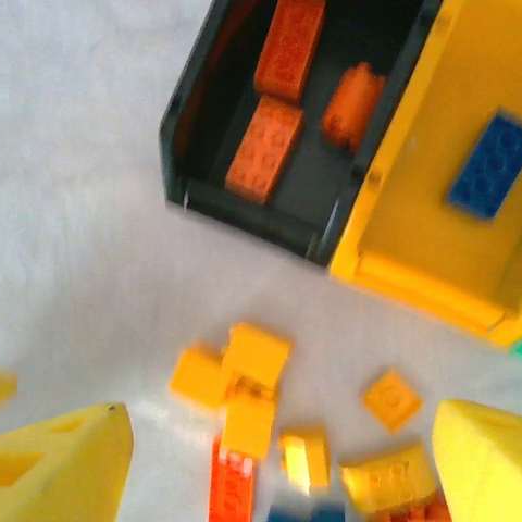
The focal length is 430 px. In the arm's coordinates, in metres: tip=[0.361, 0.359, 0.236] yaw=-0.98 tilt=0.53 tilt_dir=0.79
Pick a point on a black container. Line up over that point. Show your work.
Black container: at (383, 33)
Where the gripper would land: (314, 329)
Error right in the picture ≈ 0.053 m
Error up in the picture ≈ 0.206 m
Picture right, in the arm's axes = (cos(yaw), sin(yaw)) = (cos(-0.98), sin(-0.98)) = (0.557, -0.830)
Picture up, in the arm's axes = (-sin(yaw), cos(yaw)) = (0.830, 0.557)
Move = error right × picture right + error up × picture up = 0.053 × (0.557, -0.830) + 0.206 × (0.830, 0.557) = (0.201, 0.071) m
Goal = tip + move = (0.361, 0.359) + (0.201, 0.071) = (0.562, 0.430) m
Distance to move = √(0.201² + 0.071²) = 0.213 m
Already lined up (within 0.02 m)? 0.213 ≥ 0.02, so no
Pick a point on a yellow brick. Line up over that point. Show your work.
Yellow brick: at (255, 356)
Where the gripper would land: (314, 329)
Error right in the picture ≈ -0.038 m
Error up in the picture ≈ -0.015 m
Picture right, in the arm's axes = (cos(yaw), sin(yaw)) = (cos(-0.98), sin(-0.98)) = (0.557, -0.830)
Picture up, in the arm's axes = (-sin(yaw), cos(yaw)) = (0.830, 0.557)
Move = error right × picture right + error up × picture up = -0.038 × (0.557, -0.830) + (-0.015) × (0.830, 0.557) = (-0.034, 0.023) m
Goal = tip + move = (0.361, 0.359) + (-0.034, 0.023) = (0.327, 0.382) m
Distance to move = √((-0.034)² + 0.023²) = 0.041 m
Already lined up (within 0.02 m)? 0.041 ≥ 0.02, so no
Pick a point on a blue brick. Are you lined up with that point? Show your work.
Blue brick: at (504, 149)
Where the gripper would land: (314, 329)
Error right in the picture ≈ 0.122 m
Error up in the picture ≈ 0.116 m
Picture right, in the arm's axes = (cos(yaw), sin(yaw)) = (cos(-0.98), sin(-0.98)) = (0.557, -0.830)
Picture up, in the arm's axes = (-sin(yaw), cos(yaw)) = (0.830, 0.557)
Move = error right × picture right + error up × picture up = 0.122 × (0.557, -0.830) + 0.116 × (0.830, 0.557) = (0.164, -0.037) m
Goal = tip + move = (0.361, 0.359) + (0.164, -0.037) = (0.525, 0.322) m
Distance to move = √(0.164² + (-0.037)²) = 0.168 m
Lined up (within 0.02 m)? 0.168 ≥ 0.02, so no
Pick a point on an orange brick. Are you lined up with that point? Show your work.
Orange brick: at (272, 133)
Where the gripper would land: (314, 329)
Error right in the picture ≈ -0.025 m
Error up in the picture ≈ 0.136 m
Picture right, in the arm's axes = (cos(yaw), sin(yaw)) = (cos(-0.98), sin(-0.98)) = (0.557, -0.830)
Picture up, in the arm's axes = (-sin(yaw), cos(yaw)) = (0.830, 0.557)
Move = error right × picture right + error up × picture up = -0.025 × (0.557, -0.830) + 0.136 × (0.830, 0.557) = (0.099, 0.097) m
Goal = tip + move = (0.361, 0.359) + (0.099, 0.097) = (0.460, 0.456) m
Distance to move = √(0.099² + 0.097²) = 0.139 m
Lined up (within 0.02 m)? 0.139 ≥ 0.02, so no
